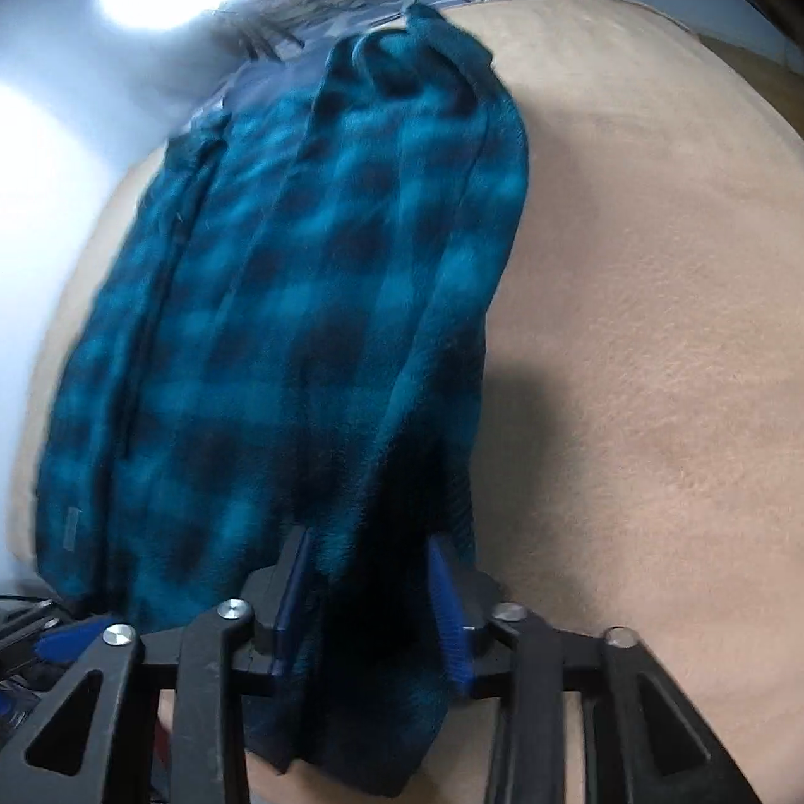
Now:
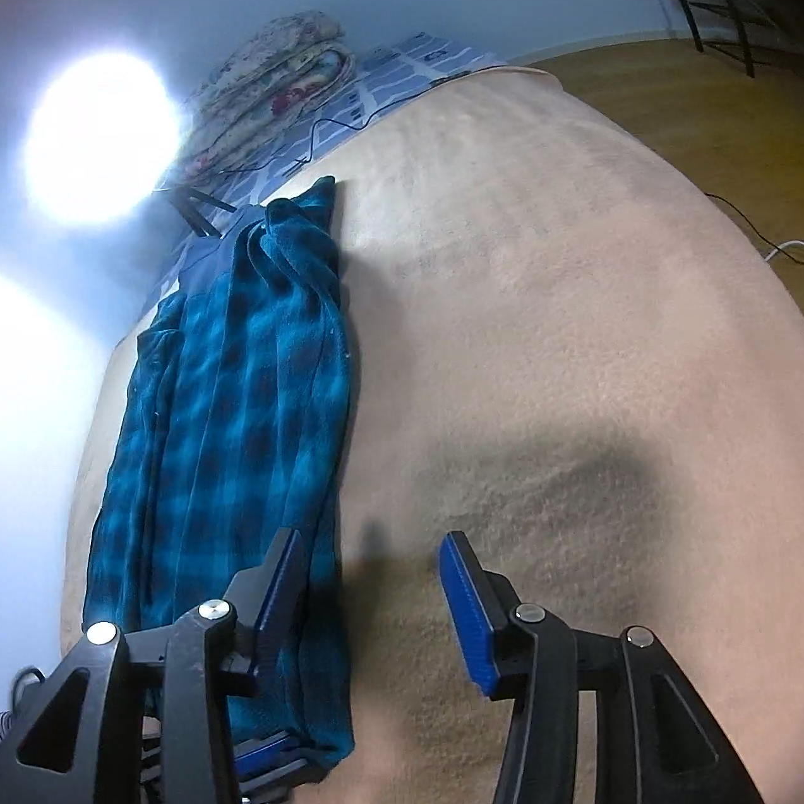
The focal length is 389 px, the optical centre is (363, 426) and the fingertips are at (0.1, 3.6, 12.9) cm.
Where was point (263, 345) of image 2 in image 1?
[370, 141]
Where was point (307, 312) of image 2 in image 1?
[453, 112]
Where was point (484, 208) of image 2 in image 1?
[662, 103]
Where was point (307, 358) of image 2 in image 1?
[459, 152]
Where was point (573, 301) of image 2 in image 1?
[762, 220]
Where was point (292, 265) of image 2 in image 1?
[448, 56]
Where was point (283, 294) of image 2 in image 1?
[401, 97]
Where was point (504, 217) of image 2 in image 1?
[686, 120]
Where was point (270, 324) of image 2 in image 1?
[381, 122]
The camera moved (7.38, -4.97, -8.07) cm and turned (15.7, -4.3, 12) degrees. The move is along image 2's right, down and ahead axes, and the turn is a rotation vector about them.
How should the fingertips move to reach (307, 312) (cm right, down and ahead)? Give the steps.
Match in image 1: (453, 112)
Lens distortion: large, but it mostly cancels out here
Corrected for the turn = (453, 112) rotated by (-15.7, 4.3, -12) degrees = (419, 244)
Shift in x = 419 - 307 = 112 px
Pixels from centre = 419 - 363 = 56 px
Depth = (focal length × move right - pixels from centre × move ahead) / shift = (389 × 7.38 - 56 × (-8.07)) / 112 = (2870.82 - (-451.92)) / 112 = 3322.74 / 112 = 29.7 cm
Right of the camera ≈ -4.4 cm
Down from the camera ≈ -9.0 cm
From the fingertips = (right, down, depth) - fingertips = (-4.4, -9.0, 29.7) - (0.1, 3.6, 12.9) = (-4.5, -12.6, 16.8) cm
Would closing now pinch that exact spot? no
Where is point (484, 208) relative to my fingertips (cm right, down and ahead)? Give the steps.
Match in image 1: (662, 103)
Lens distortion: too large to triangulate
Estimated depth ≈ 25.7 cm
Right of the camera ≈ 9.4 cm
Down from the camera ≈ -17.0 cm
From the fingertips = (right, down, depth) - fingertips = (9.4, -17.0, 25.7) - (0.1, 3.6, 12.9) = (9.3, -20.6, 12.8) cm
Would closing now pinch that exact spot? no
